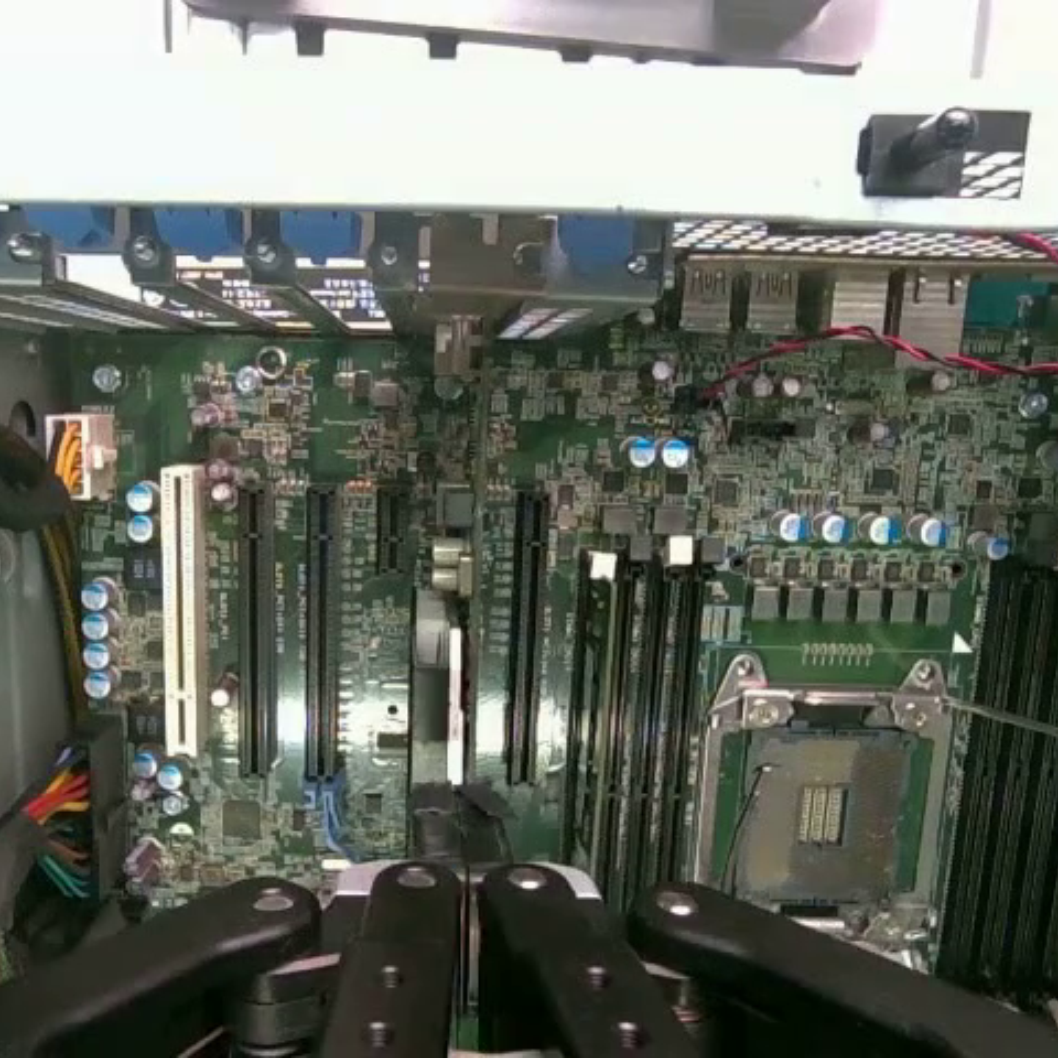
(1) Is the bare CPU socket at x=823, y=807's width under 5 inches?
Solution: yes
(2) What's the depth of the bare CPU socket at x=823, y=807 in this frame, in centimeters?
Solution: roughly 27.0 centimeters
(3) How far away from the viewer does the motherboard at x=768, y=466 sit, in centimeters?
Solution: roughly 25.4 centimeters
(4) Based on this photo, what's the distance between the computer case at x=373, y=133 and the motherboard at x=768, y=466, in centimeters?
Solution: roughly 19.0 centimeters
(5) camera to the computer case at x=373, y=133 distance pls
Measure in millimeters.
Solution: roughly 100 millimeters
